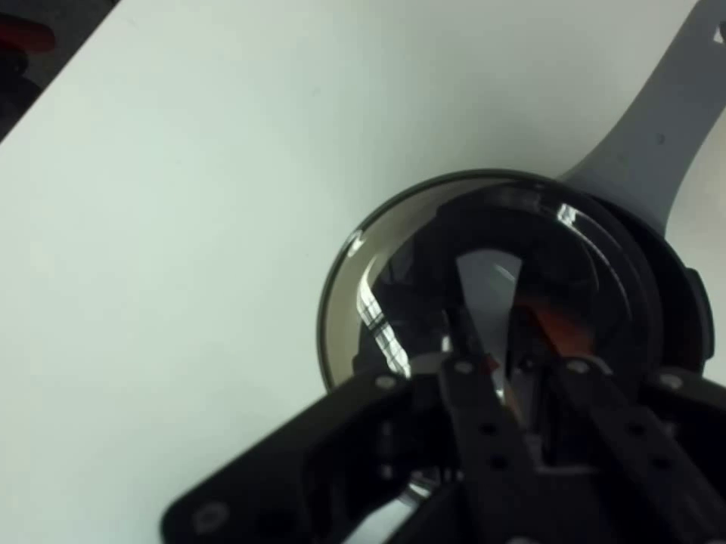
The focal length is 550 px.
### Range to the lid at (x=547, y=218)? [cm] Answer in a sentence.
Judging by eye, the lid at (x=547, y=218) is 17.5 centimetres from the camera.

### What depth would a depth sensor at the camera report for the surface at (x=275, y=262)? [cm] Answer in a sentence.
In camera coordinates, the surface at (x=275, y=262) has a depth of 27.5 centimetres.

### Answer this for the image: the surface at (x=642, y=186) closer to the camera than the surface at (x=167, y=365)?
Yes.

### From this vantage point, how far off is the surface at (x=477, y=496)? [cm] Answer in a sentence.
From the lens, the surface at (x=477, y=496) is about 7.9 centimetres away.

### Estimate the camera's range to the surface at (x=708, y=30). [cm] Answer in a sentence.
Relative to the camera, the surface at (x=708, y=30) sits at a depth of 22.8 centimetres.

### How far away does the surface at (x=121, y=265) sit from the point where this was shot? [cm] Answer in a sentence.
The camera sees the surface at (x=121, y=265) at a depth of 28.4 centimetres.

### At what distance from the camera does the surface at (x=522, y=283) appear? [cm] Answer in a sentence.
The surface at (x=522, y=283) is at a depth of 17.8 centimetres.

